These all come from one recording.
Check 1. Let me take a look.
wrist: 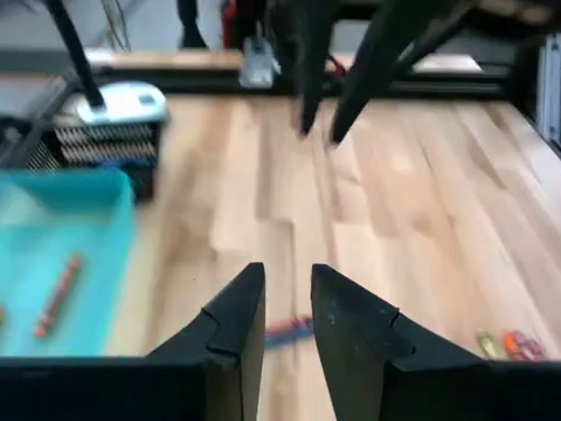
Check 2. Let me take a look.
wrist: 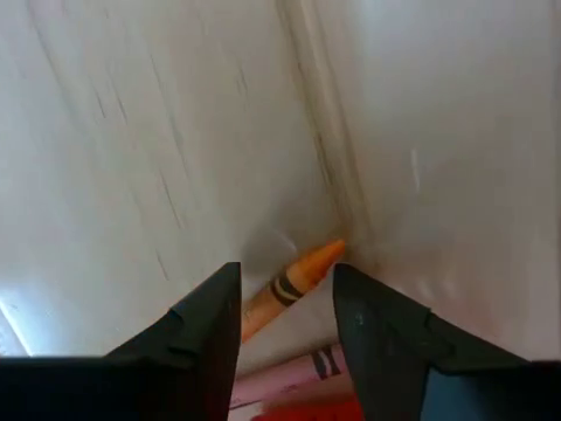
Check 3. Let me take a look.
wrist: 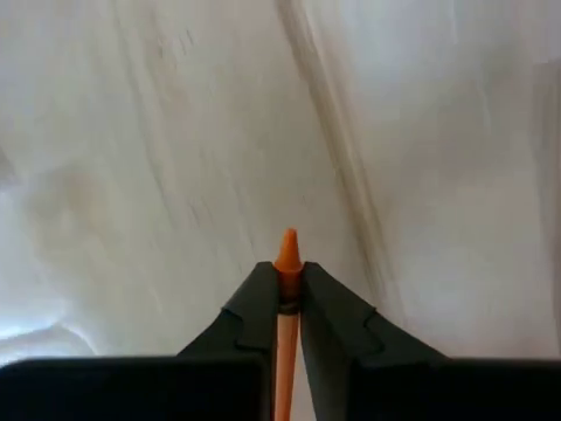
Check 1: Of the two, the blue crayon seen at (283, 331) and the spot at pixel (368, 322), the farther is the blue crayon seen at (283, 331).
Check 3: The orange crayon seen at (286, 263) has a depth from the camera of 10.1 cm.
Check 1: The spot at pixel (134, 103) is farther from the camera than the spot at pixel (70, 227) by 13.6 cm.
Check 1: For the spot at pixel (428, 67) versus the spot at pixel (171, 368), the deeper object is the spot at pixel (428, 67).
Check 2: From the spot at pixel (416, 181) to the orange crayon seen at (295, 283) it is 4.3 cm.
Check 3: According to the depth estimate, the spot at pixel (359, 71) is 11.3 cm from the camera.
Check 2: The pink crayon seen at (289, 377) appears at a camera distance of 12.4 cm.
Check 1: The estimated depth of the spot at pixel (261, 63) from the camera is 65.0 cm.
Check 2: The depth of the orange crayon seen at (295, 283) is 10.8 cm.
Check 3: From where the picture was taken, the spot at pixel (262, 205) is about 12.7 cm away.
